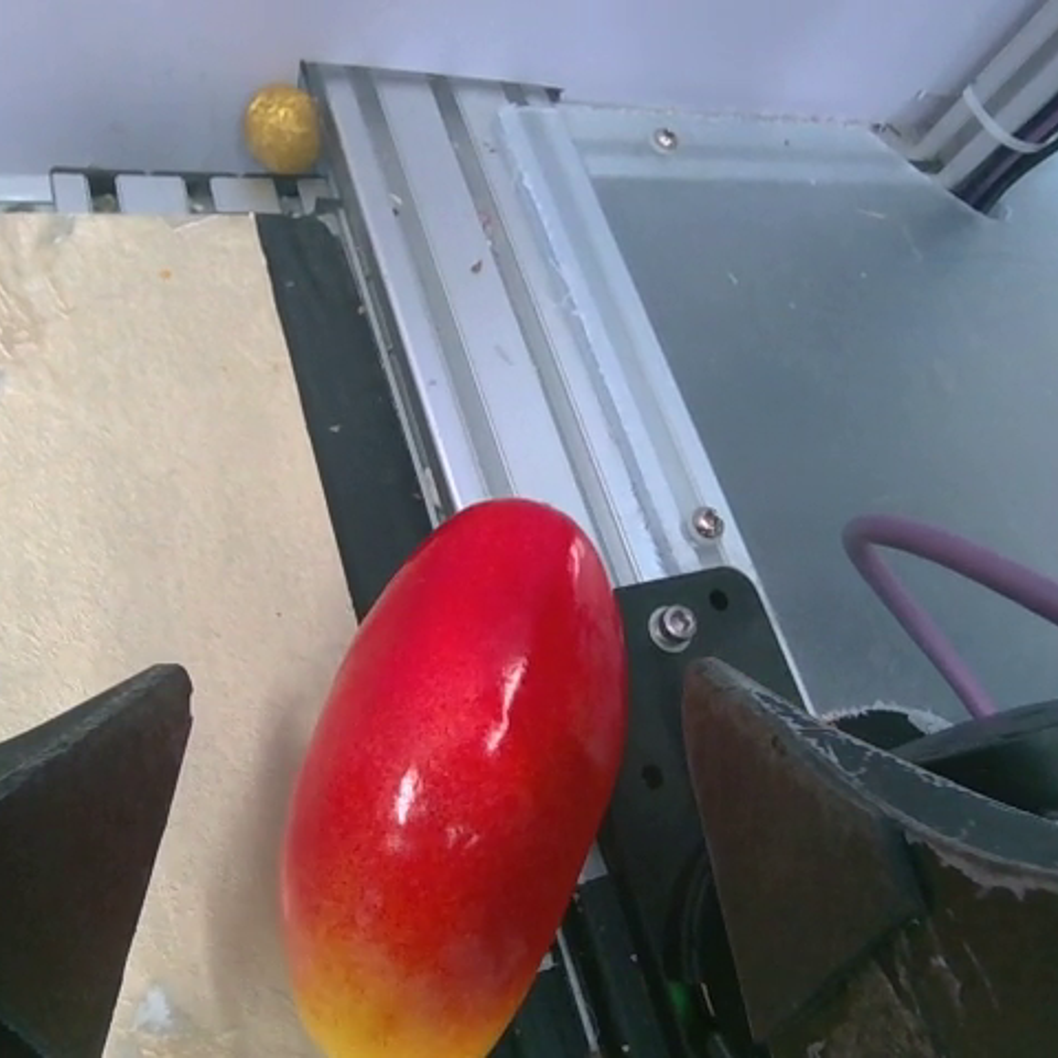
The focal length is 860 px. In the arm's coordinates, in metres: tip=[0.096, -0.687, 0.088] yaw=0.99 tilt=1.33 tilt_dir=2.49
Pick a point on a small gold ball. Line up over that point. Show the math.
Small gold ball: at (283, 124)
Where the gripper would land: (415, 701)
Error right in the image ≈ -0.042 m
Error up in the image ≈ 0.204 m
Image right, in the arm's axes = (cos(yaw), sin(yaw)) = (cos(0.99), sin(0.99)) = (0.549, 0.836)
Image up, in the arm's axes = (-sin(yaw), cos(yaw)) = (-0.836, 0.549)
Move = error right × image right + error up × image up = -0.042 × (0.549, 0.836) + 0.204 × (-0.836, 0.549) = (-0.194, 0.077) m
Goal = tip + move = (0.096, -0.687) + (-0.194, 0.077) = (-0.098, -0.610) m
Distance to move = √((-0.194)² + 0.077²) = 0.209 m
Already lined up (within 0.02 m)? 0.209 ≥ 0.02, so no
